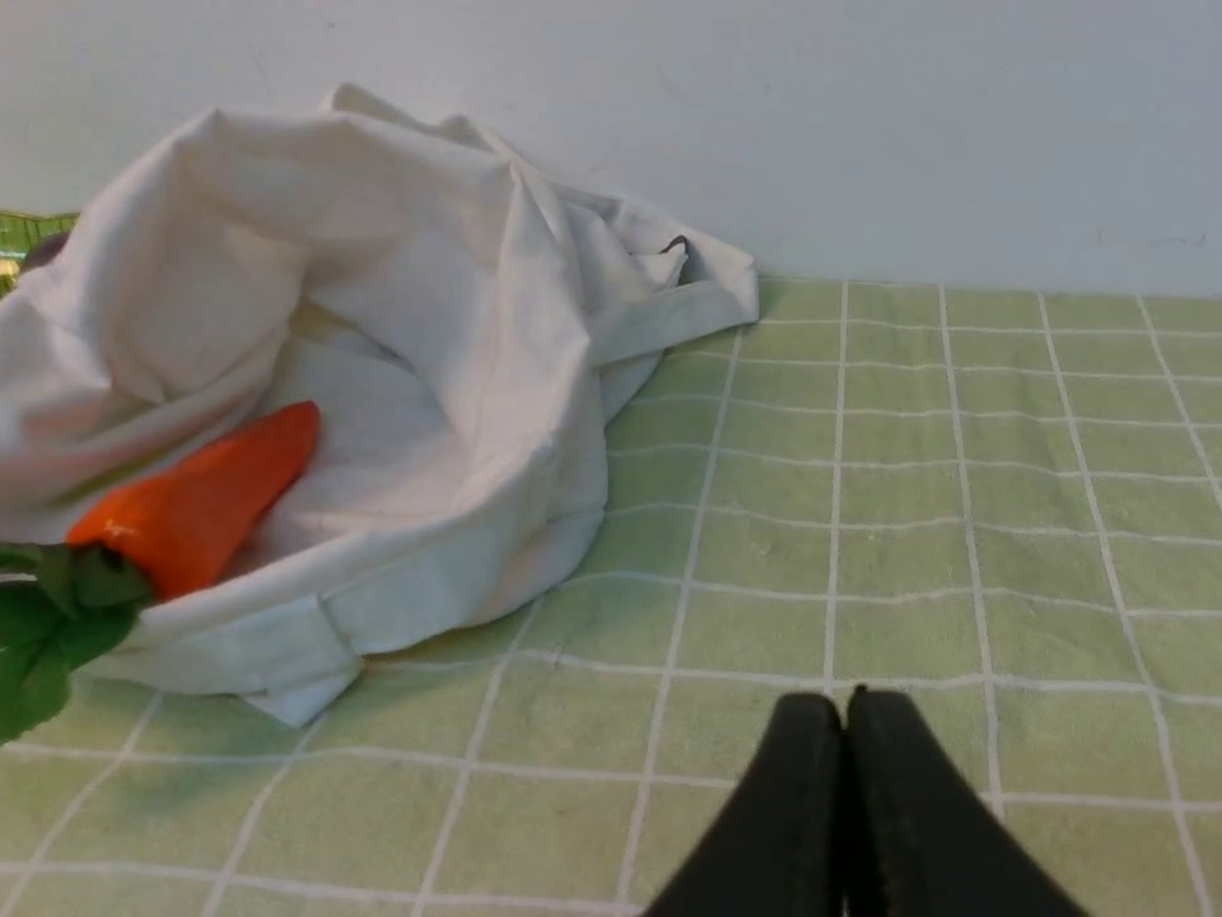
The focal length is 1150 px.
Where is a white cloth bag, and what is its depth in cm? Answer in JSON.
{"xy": [388, 383], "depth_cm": 45.5}
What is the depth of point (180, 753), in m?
0.30
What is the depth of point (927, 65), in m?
0.51
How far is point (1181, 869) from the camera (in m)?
0.29
